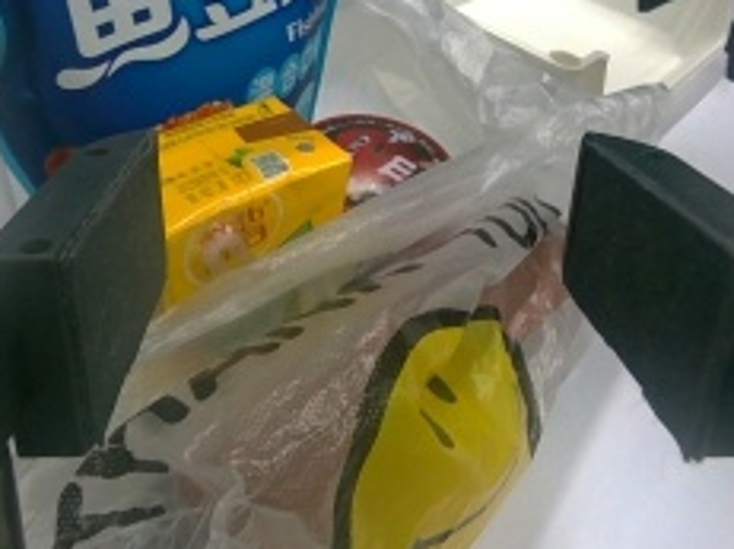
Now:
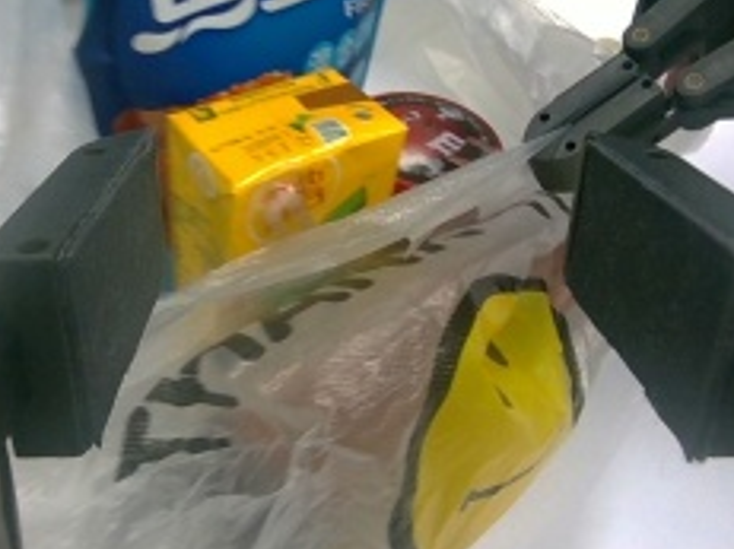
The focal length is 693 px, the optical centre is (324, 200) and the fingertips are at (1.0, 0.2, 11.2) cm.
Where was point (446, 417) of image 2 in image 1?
[377, 464]
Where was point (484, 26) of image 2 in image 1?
[434, 51]
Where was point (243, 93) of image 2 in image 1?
[179, 127]
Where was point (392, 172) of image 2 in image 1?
[338, 204]
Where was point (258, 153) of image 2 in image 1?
[193, 193]
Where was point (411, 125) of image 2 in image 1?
[359, 152]
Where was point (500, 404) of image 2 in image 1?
[439, 446]
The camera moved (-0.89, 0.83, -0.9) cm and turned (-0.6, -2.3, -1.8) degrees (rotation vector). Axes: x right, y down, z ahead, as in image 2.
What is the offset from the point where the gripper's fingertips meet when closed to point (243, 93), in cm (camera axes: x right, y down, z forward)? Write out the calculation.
In image 1: (179, 127)
Lens distortion: small
Corrected for the turn = (179, 127) rotated by (0.6, 2.3, 1.8) degrees = (210, 116)
Disparity in x = 210 - 243 = -33 px
Pixels from centre = 210 - 324 = -114 px
Depth = (focal length · move right - pixels from centre · move ahead) / disparity = (693 · (-0.89) - (-114) · (-0.9)) / (-33) = (-616.77 - 102.6) / (-33) = -719.37 / (-33) = 21.8 cm
Right of the camera = (x - centre x) · depth / focal length = (243 - 324) · 21.8 / 693 = -2.5 cm
Down from the camera = (y - centre y) · depth / focal length = (93 - 200) · 21.8 / 693 = -3.4 cm
Offset = (right, down, depth) - fingertips = (-2.5, -3.4, 21.8) - (1.0, 0.2, 11.2) = (-3.5, -3.6, 10.6) cm
Between the fingers? no
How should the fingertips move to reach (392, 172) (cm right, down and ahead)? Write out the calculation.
In image 1: (338, 204)
Lens distortion: small
Corrected for the turn = (338, 204) rotated by (0.6, 2.3, 1.8) degrees = (366, 198)
Disparity in x = 366 - 392 = -26 px
Pixels from centre = 366 - 324 = 42 px
Depth = (focal length · move right - pixels from centre · move ahead) / disparity = (693 · (-0.89) - 42 · (-0.9)) / (-26) = (-616.77 - (-37.8)) / (-26) = -578.97 / (-26) = 22.3 cm
Right of the camera = (x - centre x) · depth / focal length = (392 - 324) · 22.3 / 693 = 2.2 cm
Down from the camera = (y - centre y) · depth / focal length = (172 - 200) · 22.3 / 693 = -0.9 cm
Offset = (right, down, depth) - fingertips = (2.2, -0.9, 22.3) - (1.0, 0.2, 11.2) = (1.2, -1.1, 11.1) cm
Between the fingers? no
